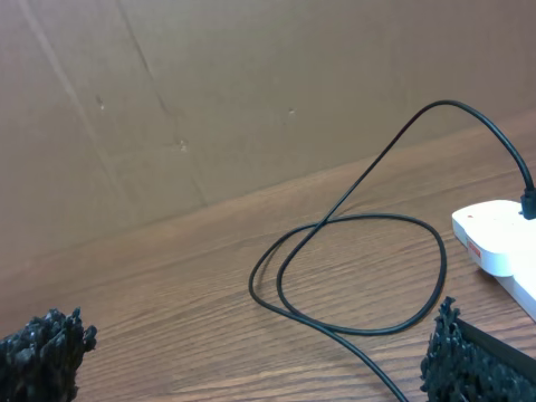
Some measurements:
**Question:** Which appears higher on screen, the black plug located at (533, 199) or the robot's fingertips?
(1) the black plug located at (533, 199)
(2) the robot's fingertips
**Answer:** 1

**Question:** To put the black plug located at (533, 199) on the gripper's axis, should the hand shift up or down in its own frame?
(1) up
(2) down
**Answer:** 2

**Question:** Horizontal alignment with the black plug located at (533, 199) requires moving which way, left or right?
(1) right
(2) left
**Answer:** 1

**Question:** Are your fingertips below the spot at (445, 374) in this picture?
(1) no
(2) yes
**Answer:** 1

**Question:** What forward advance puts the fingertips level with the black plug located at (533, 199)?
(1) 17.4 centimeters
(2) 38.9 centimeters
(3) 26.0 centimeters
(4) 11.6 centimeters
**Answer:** 1

